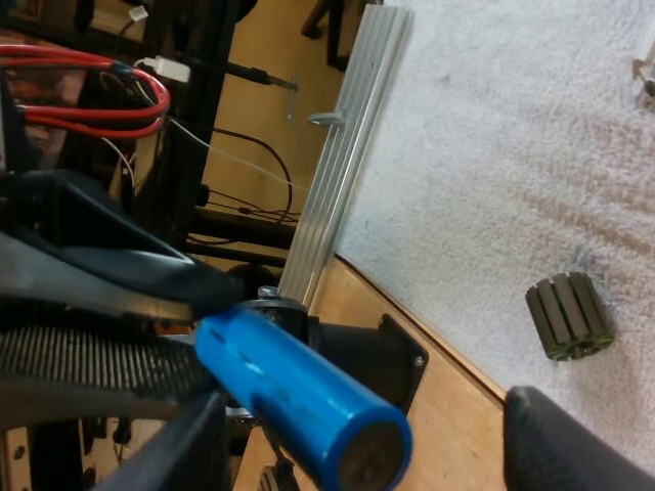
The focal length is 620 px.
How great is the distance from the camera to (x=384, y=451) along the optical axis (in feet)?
0.35

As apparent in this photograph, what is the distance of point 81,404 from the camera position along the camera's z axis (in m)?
0.15

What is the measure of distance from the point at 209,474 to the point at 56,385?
7.6 centimetres

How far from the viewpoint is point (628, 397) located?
357 mm

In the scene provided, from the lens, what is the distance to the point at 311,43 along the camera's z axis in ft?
8.62

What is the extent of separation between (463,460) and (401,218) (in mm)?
225

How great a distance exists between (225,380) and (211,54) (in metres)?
1.06

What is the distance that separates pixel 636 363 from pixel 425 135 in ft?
0.95

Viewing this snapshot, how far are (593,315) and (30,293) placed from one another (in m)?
0.31

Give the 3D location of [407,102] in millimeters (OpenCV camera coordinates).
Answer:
(70, -148, 607)

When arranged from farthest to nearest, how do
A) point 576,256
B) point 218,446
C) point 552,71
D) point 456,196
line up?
1. point 456,196
2. point 552,71
3. point 576,256
4. point 218,446

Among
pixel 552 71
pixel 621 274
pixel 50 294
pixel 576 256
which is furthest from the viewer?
pixel 552 71

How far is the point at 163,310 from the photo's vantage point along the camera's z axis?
14.2 centimetres

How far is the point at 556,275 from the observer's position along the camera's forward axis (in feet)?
1.24

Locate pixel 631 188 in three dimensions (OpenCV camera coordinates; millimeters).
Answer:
(178, -40, 377)

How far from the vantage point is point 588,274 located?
0.39 m

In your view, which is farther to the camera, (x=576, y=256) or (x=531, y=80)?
(x=531, y=80)

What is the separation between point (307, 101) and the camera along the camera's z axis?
255.2cm

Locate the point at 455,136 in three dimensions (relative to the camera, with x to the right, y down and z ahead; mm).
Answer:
(103, -101, 533)

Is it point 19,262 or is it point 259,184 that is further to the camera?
point 259,184

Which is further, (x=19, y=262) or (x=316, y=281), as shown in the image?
(x=316, y=281)

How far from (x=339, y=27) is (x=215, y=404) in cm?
247.8

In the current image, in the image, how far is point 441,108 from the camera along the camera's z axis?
1.828 feet
